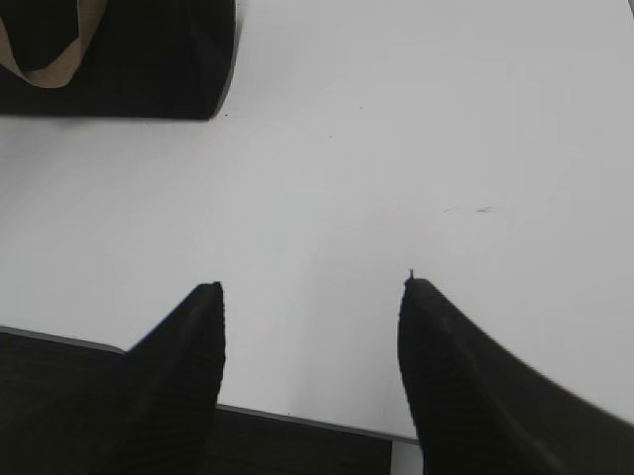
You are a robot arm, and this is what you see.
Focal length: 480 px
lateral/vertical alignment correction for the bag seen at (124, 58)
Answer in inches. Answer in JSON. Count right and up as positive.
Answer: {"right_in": -5.6, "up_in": 1.2}
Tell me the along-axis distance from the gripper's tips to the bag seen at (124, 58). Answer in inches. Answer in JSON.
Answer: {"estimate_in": 12.0}
